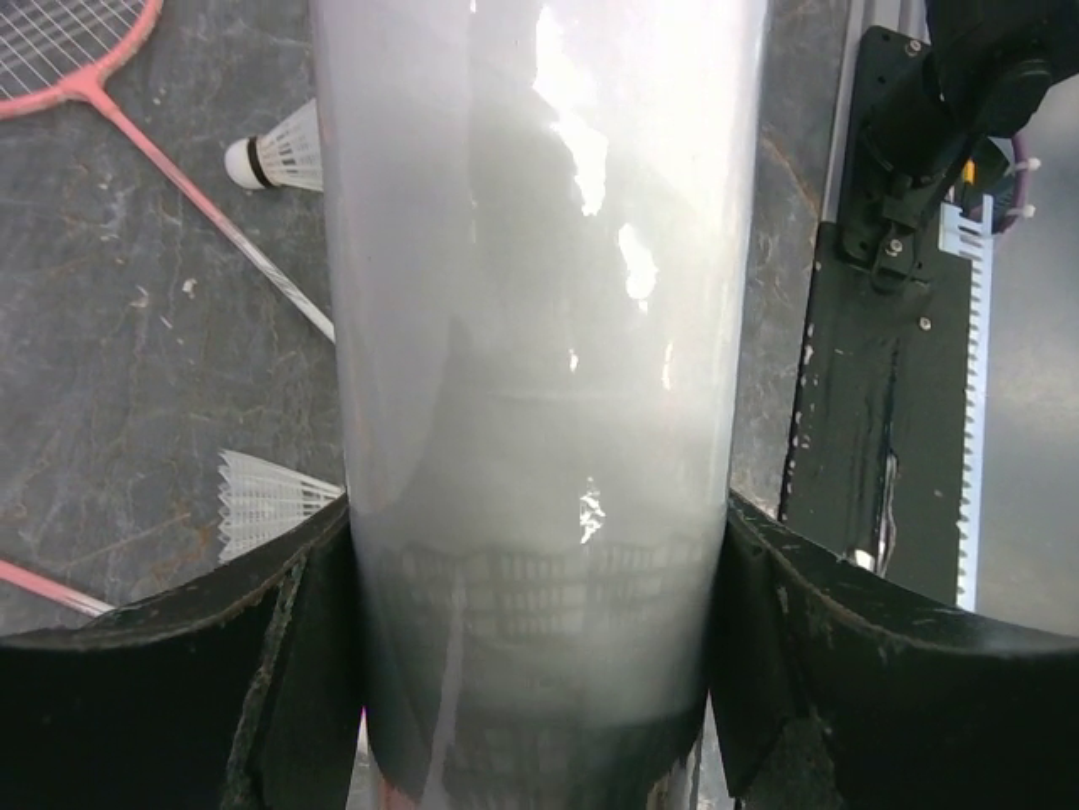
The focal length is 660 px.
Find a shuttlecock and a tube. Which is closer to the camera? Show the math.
Shuttlecock: pixel (275, 159), depth ≈ 35.7 cm
Tube: pixel (542, 161), depth ≈ 7.5 cm
Comparison: 7.5 < 35.7
Closer: tube
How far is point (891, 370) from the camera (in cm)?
41.8
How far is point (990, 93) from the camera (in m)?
0.349
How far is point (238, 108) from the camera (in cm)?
38.4
